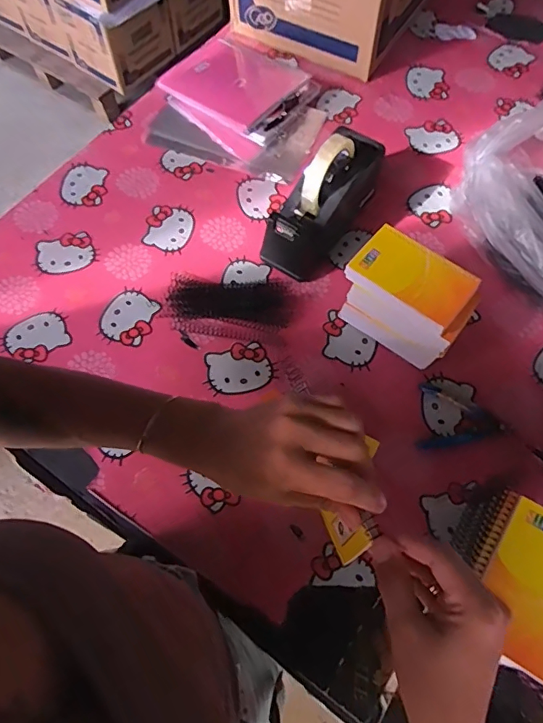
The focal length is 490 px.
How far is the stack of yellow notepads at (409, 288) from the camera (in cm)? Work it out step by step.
Edges: (350, 259), (462, 331)
Physical size ≈ 16.2 cm
Size in pixels = √((462 - 350)² + (331 - 259)²) = 133 px
Depth = focal length · physical size / size in pixels = 490 · 16.2 / 133 = 59.7 cm
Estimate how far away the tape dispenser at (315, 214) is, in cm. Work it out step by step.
Edges: (369, 138), (274, 268)
Physical size ≈ 21.8 cm
Size in pixels = √((369 - 274)² + (268 - 138)²) = 161 px
Depth = focal length · physical size / size in pixels = 490 · 21.8 / 161 = 66.3 cm
